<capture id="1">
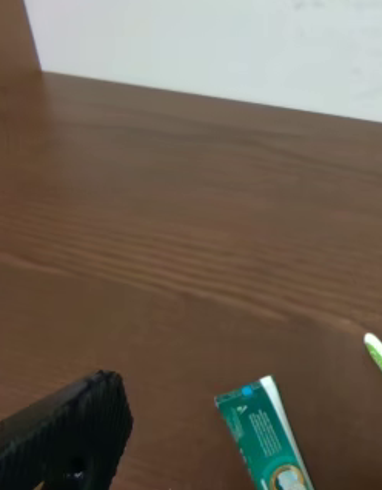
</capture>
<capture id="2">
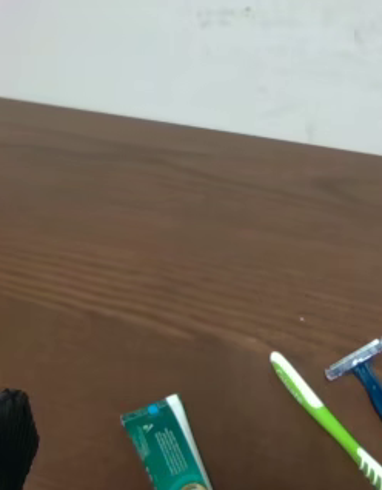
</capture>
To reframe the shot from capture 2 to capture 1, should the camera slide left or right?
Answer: left
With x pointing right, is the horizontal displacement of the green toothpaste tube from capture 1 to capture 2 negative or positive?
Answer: negative
